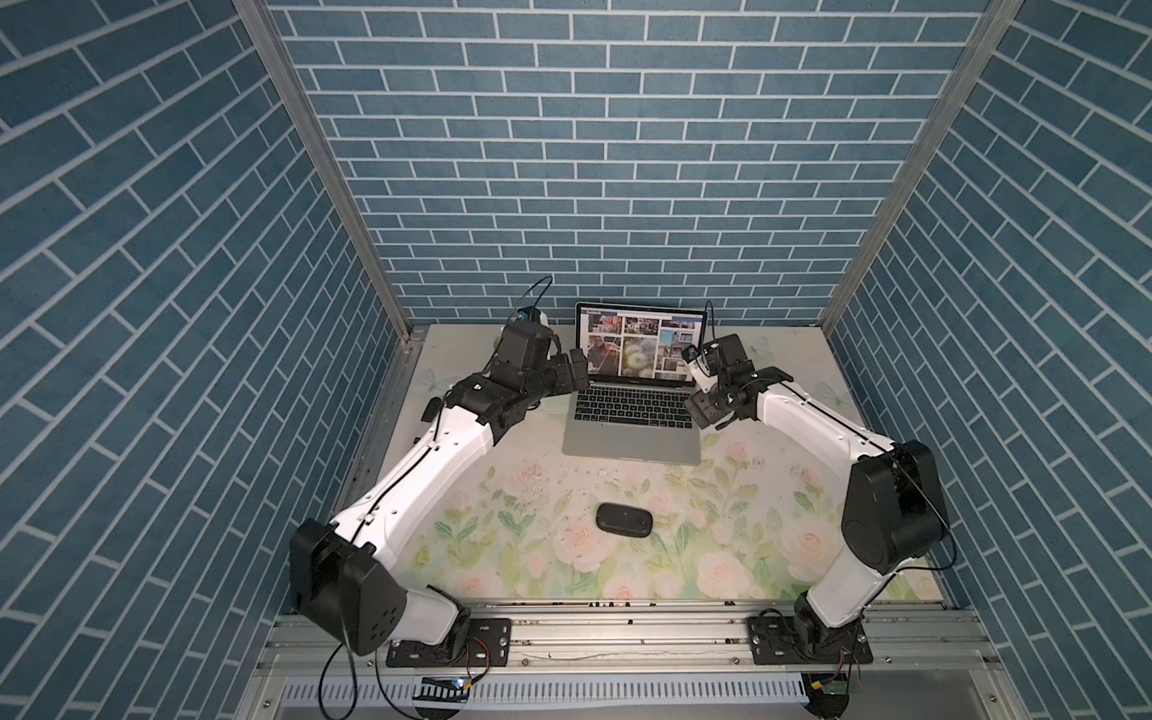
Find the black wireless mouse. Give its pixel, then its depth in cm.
(613, 518), 87.2 cm
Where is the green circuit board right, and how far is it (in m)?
(830, 684), 0.725 m
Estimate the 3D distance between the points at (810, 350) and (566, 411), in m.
0.687
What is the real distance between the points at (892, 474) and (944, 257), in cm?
56.7
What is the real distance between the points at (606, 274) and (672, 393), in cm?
34.3
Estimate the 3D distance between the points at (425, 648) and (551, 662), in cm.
20.7
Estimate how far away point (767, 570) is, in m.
0.833
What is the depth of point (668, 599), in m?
0.811
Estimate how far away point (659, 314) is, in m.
1.007
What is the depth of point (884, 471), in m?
0.476
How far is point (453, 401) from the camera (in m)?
0.537
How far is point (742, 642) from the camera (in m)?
0.771
